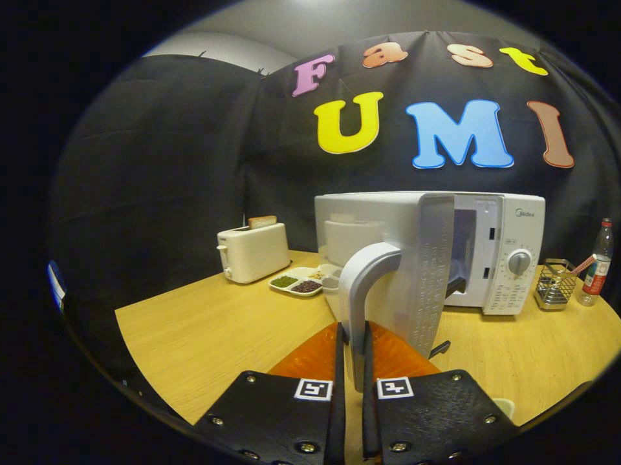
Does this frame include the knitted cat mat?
no
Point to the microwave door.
(416, 270)
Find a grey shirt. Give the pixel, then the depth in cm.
not visible
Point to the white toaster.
(253, 252)
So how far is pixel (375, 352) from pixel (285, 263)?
57.5 cm
